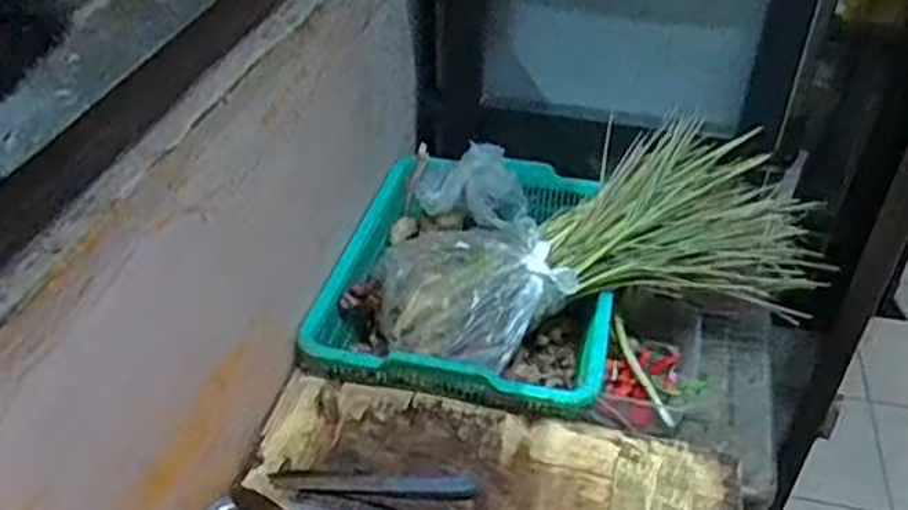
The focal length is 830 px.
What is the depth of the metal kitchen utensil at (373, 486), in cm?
73.4
